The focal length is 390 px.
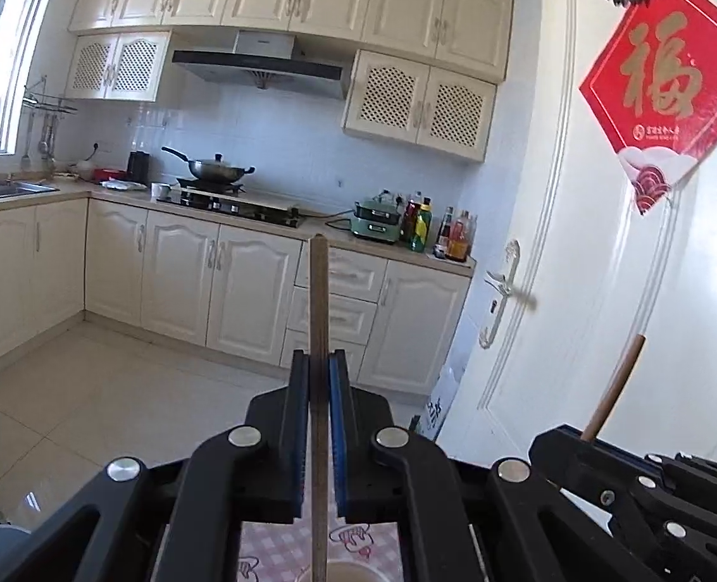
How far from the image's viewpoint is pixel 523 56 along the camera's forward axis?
57.74 inches

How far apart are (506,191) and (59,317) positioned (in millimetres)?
2293

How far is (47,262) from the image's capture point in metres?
1.431

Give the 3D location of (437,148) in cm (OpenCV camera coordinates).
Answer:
(41.9, -72.2, 189.4)

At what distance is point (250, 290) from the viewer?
183.0cm

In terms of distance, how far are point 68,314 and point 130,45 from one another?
5.271 feet

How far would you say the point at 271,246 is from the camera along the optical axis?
1.765 metres

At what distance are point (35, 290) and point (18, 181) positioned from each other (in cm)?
70.4

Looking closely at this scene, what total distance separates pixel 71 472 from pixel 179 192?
1.484 metres

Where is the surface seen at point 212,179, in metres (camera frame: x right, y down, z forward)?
(-0.763, -0.588, 1.903)

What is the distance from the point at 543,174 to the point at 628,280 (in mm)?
330

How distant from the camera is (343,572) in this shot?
0.247m

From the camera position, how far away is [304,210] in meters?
2.211

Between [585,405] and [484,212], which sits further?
[484,212]

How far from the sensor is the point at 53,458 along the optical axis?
96.1 cm

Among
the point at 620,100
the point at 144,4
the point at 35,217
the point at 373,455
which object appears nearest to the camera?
the point at 373,455

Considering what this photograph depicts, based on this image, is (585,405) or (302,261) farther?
(302,261)

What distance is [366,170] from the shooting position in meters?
2.178

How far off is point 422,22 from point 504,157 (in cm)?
79.2

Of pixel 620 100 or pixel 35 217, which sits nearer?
pixel 620 100

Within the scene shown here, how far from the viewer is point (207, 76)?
6.131ft

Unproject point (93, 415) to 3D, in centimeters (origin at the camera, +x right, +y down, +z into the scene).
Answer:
(-104.6, 52.8, 125.1)

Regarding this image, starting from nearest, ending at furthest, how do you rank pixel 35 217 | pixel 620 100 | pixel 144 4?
1. pixel 620 100
2. pixel 35 217
3. pixel 144 4
